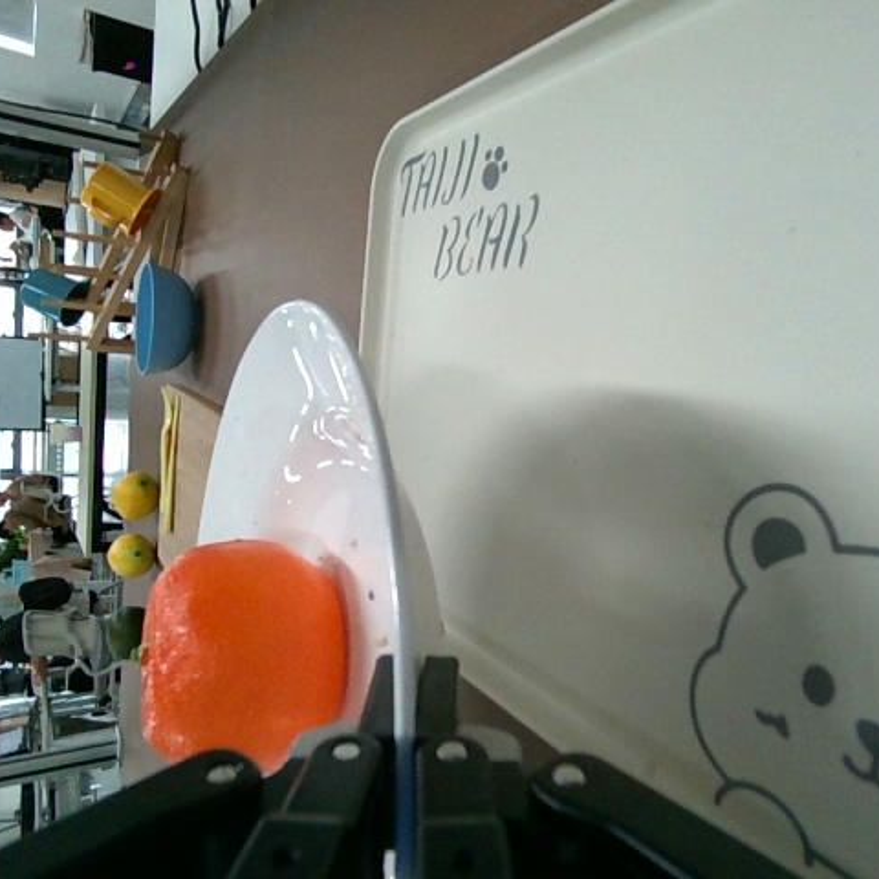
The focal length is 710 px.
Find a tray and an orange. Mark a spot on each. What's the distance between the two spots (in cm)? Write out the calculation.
Tray: at (705, 312), depth: about 22.1 cm
Orange: at (246, 654), depth: about 20.5 cm
Difference in the image plane: about 17.2 cm
Depth difference = 22.1 - 20.5 = 1.6 cm
Distance = sqrt(difference in the image plane^2 + depth difference^2) = sqrt(17.2^2 + 1.6^2) = 17.3 cm
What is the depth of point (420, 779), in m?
0.11
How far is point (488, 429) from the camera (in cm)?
31.9
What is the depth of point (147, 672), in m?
0.21
